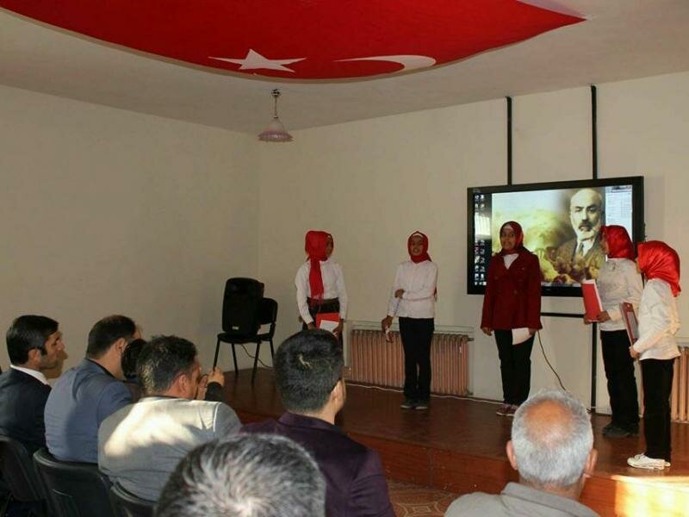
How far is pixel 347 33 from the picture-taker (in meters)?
4.30

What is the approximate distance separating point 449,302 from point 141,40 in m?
3.91

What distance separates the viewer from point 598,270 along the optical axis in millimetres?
6090

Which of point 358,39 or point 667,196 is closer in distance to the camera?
point 358,39

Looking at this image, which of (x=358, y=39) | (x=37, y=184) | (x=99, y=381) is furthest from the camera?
(x=37, y=184)

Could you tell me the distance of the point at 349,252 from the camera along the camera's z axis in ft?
25.9

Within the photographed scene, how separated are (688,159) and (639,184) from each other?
16.4 inches

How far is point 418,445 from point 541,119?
10.8ft

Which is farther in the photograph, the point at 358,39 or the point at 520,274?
the point at 520,274

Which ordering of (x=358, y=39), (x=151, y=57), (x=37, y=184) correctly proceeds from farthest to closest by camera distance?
(x=37, y=184) > (x=151, y=57) > (x=358, y=39)

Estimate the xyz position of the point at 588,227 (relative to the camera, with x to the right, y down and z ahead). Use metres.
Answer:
(2.13, -0.27, 6.14)

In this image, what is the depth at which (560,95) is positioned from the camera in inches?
251

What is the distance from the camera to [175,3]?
3782 mm

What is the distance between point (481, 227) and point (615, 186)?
4.36 ft

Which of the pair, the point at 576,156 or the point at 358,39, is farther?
the point at 576,156

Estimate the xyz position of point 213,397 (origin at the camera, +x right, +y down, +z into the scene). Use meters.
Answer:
(-0.58, 0.61, 3.13)

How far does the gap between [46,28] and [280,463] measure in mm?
4864

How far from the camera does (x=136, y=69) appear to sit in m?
5.88

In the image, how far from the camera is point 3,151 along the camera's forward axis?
21.1 ft

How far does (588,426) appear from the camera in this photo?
1690mm

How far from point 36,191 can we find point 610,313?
5132 millimetres

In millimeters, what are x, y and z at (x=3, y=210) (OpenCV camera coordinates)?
(-3057, -428, 6428)

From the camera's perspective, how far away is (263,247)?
8.76 m
